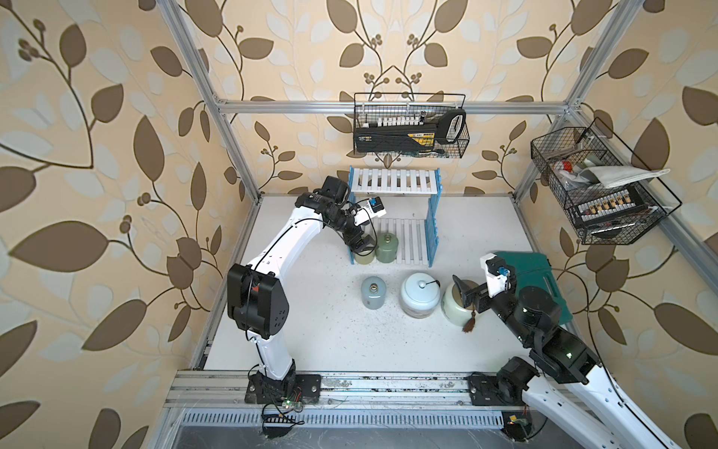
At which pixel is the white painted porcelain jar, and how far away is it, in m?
(419, 292), 0.822 m
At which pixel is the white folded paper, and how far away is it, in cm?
(611, 176), 64.7 cm
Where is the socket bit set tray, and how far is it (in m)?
(622, 202), 0.666 m
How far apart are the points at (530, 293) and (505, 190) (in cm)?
83.3
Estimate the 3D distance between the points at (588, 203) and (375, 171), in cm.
60.2
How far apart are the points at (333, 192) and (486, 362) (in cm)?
66.2
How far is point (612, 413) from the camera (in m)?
0.453
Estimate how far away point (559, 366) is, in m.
0.488
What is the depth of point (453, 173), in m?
1.177
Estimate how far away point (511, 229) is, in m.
1.111
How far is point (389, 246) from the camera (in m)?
0.939
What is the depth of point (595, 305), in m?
0.856
